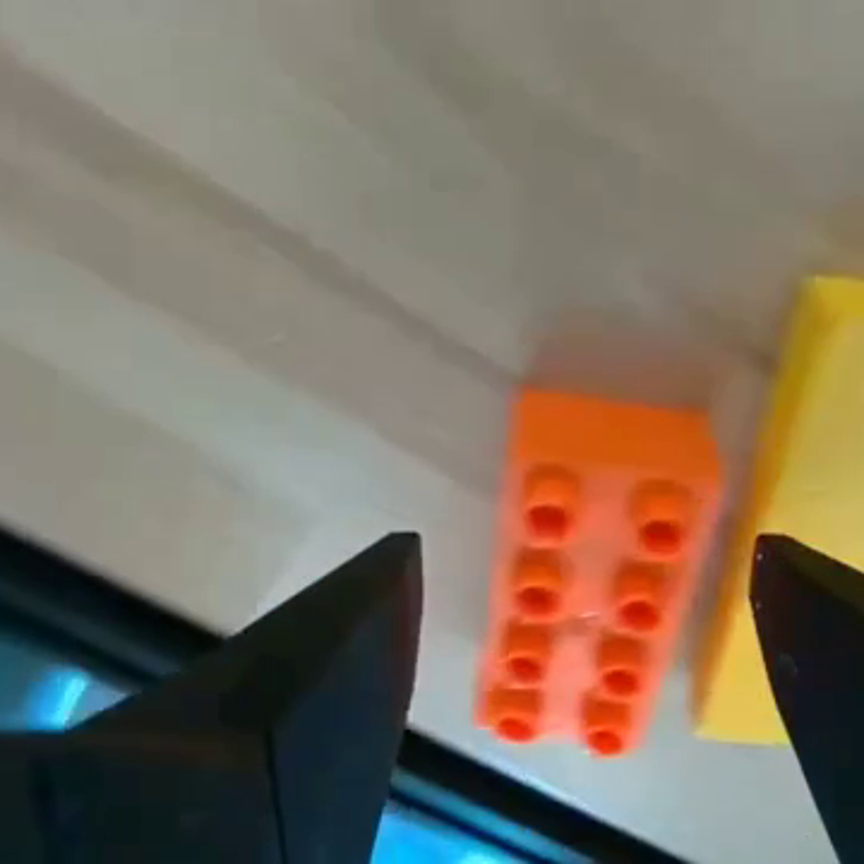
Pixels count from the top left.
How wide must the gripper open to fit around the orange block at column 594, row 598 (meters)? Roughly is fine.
0.03m

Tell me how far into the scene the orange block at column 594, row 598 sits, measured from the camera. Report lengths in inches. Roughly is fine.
5in

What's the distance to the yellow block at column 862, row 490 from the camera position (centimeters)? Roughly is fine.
11cm

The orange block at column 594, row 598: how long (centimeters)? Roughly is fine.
6cm

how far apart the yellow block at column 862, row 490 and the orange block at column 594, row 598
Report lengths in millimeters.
41mm

